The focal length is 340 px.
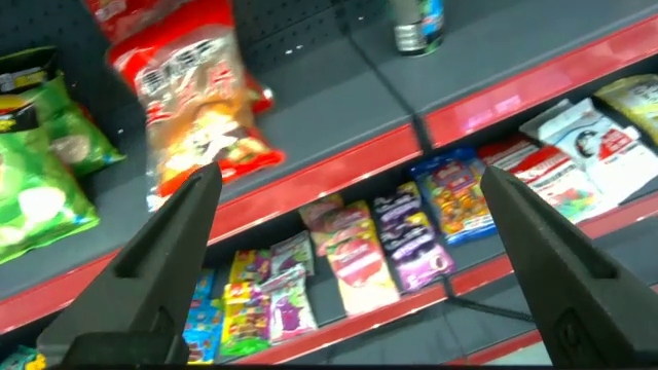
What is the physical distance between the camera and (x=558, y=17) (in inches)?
16.23

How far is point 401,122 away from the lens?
38.6 cm

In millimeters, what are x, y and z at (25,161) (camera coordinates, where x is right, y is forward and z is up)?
(-408, 459, 40)

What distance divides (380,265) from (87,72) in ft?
2.101

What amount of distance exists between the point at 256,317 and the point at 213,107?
19.90 inches

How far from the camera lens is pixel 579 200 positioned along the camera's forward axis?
0.670m

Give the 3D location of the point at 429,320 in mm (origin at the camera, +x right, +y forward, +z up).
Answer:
(297, 1001, -379)

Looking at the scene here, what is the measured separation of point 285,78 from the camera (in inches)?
22.09

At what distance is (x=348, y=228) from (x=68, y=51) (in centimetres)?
60.8

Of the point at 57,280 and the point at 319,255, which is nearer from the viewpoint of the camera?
the point at 57,280

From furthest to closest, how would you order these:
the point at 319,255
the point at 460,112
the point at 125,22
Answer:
the point at 319,255
the point at 125,22
the point at 460,112

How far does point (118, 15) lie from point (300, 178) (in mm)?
383

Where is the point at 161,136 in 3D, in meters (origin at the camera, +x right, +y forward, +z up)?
(-0.214, 0.438, 0.071)

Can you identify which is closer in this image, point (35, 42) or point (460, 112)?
point (460, 112)

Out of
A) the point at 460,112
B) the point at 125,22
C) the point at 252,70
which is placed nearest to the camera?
the point at 460,112

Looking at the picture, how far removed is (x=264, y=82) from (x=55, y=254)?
393 millimetres

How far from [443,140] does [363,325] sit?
45.6 centimetres

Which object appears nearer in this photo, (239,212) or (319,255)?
(239,212)

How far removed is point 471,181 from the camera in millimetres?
754

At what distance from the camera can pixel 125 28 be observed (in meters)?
0.505

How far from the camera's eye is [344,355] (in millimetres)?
1010

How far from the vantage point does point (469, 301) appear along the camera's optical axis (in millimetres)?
999

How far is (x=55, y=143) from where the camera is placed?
1.779 ft
